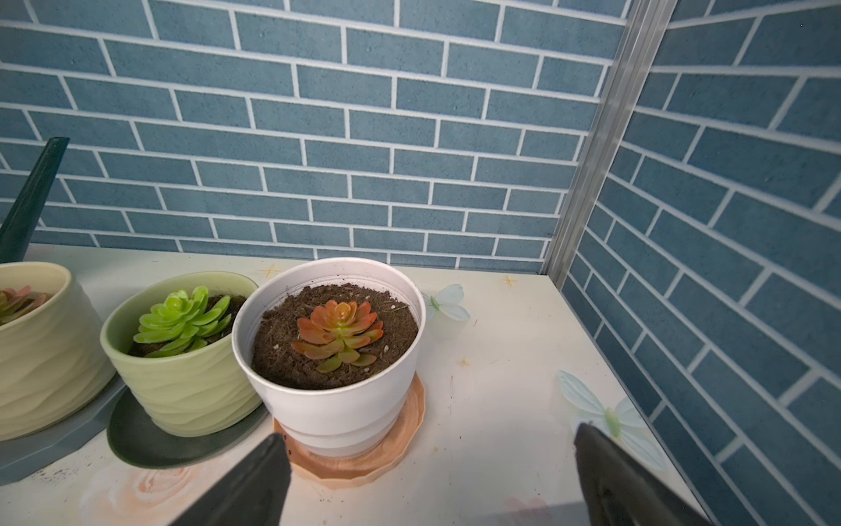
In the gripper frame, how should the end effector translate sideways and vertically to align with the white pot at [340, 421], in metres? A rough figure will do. Aligning the claw with the white pot at [340, 421] in the end effector's frame takes 0.05 metres left and 0.07 metres down.
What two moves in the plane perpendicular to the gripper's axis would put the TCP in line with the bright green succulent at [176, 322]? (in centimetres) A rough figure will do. You'd move 19 centimetres left and 5 centimetres down.
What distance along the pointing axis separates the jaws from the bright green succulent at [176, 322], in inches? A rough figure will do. 5 inches in the pointing direction.
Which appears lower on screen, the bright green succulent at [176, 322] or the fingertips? In the image, the fingertips appear lower than the bright green succulent at [176, 322].
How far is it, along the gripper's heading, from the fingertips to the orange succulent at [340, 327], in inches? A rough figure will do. Estimated 5 inches.
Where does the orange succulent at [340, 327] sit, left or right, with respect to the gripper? My answer: left.
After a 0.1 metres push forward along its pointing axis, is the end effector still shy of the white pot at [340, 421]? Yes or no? no
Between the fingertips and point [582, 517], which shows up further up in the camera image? In the camera image, the fingertips appear further up.
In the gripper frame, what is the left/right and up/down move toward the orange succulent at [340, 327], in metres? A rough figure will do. The gripper should go 0.06 metres left and 0.04 metres down.
